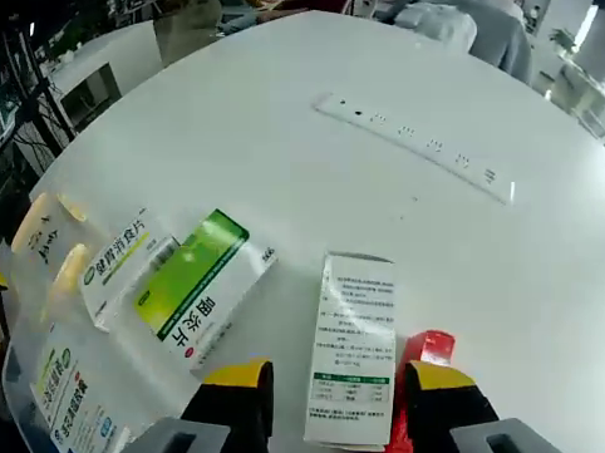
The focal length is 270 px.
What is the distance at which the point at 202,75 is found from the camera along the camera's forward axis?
1.496ft

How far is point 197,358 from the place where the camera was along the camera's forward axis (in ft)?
0.552

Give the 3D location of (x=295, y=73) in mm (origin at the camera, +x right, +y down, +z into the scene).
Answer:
(-21, -280, 429)

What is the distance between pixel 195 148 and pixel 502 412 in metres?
0.458

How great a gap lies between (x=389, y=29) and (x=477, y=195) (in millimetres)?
697

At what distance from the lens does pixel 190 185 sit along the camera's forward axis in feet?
0.950

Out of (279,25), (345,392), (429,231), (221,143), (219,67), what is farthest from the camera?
(279,25)

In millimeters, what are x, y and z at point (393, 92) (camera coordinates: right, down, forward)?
(146, -232, 392)

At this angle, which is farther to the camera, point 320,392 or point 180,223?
point 180,223

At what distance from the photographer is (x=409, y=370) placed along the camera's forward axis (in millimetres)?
92

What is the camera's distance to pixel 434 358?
149mm

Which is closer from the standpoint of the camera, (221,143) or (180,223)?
(180,223)

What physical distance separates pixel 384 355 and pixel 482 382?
0.122 metres

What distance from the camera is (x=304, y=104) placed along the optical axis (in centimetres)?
36.6

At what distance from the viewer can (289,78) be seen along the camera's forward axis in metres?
0.418

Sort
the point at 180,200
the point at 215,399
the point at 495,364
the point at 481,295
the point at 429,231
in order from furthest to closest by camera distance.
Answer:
the point at 180,200 → the point at 429,231 → the point at 481,295 → the point at 495,364 → the point at 215,399

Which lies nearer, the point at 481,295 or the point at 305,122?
the point at 481,295

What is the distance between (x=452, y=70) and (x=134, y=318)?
28.70 inches

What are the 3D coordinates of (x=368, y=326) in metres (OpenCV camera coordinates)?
(0.040, 0.062, 0.153)

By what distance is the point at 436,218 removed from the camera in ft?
0.834

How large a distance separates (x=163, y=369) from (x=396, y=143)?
359 mm

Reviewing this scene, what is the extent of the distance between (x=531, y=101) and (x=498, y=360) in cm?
68.9

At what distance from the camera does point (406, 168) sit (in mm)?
292
